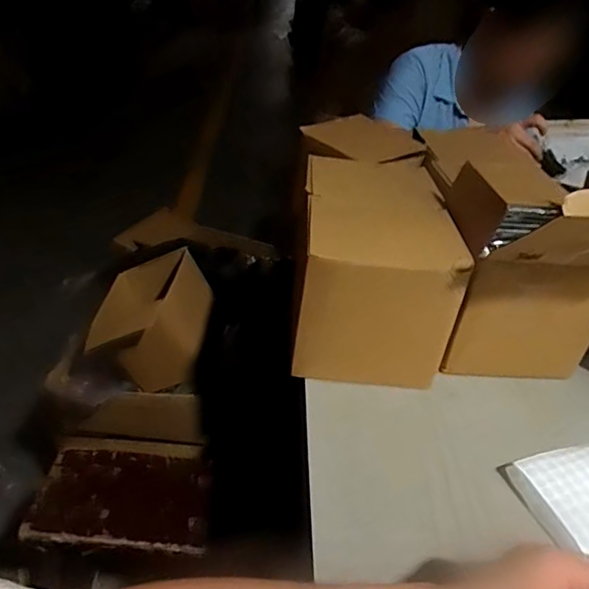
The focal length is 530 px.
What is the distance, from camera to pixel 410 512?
1.705ft

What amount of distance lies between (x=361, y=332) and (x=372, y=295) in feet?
0.17

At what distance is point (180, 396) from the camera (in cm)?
86.8

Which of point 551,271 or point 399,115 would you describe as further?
point 399,115

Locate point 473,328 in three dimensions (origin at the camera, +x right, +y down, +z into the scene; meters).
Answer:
(0.208, 0.039, 0.609)

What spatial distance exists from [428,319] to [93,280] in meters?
1.60

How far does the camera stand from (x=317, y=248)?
0.52 metres

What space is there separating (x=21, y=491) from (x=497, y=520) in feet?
3.84

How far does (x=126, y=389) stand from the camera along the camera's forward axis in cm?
88.3

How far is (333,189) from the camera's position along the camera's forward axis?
24.78 inches

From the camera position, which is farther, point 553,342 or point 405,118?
point 405,118

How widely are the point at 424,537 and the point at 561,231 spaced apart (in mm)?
309

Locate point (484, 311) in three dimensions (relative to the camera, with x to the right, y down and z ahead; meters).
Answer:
(0.214, 0.019, 0.593)

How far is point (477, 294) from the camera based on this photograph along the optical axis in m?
0.57

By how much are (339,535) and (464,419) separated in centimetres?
18.6

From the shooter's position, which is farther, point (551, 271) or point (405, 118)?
point (405, 118)

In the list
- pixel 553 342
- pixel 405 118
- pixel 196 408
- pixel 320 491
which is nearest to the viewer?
pixel 320 491

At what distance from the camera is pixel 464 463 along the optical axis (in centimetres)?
54.3

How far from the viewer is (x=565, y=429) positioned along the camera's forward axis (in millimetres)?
573

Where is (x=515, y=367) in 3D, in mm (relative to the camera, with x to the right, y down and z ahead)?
(269, 88, 640)

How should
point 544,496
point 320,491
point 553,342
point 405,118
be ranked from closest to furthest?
point 544,496
point 320,491
point 553,342
point 405,118

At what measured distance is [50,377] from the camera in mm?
893

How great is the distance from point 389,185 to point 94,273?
1.50 metres
